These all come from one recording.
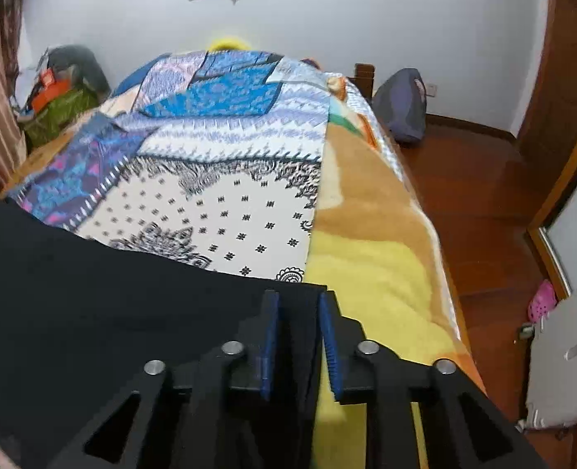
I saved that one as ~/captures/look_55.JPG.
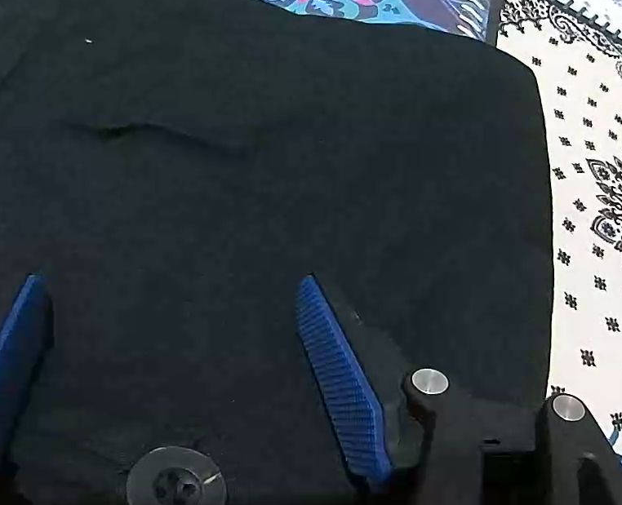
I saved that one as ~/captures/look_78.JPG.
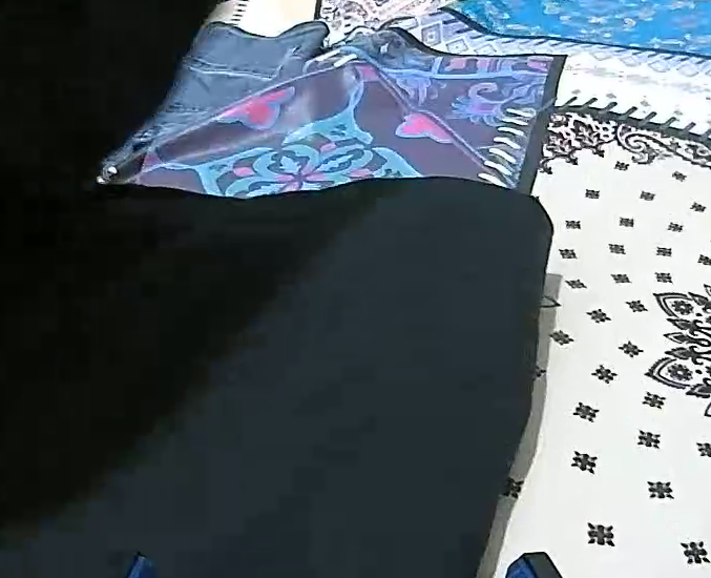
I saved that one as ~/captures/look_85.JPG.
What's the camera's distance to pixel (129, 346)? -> 0.163m.
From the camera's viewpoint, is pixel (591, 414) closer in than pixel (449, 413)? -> No.
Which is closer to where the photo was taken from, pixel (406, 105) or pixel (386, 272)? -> Pixel (386, 272).
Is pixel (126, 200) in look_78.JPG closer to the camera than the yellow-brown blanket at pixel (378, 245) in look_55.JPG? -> Yes.
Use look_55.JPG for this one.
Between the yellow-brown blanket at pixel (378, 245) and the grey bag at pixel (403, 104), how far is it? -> 1.239m.
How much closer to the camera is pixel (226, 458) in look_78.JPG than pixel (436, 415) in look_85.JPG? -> 0.024m.
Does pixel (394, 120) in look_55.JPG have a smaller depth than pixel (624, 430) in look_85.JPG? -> No.
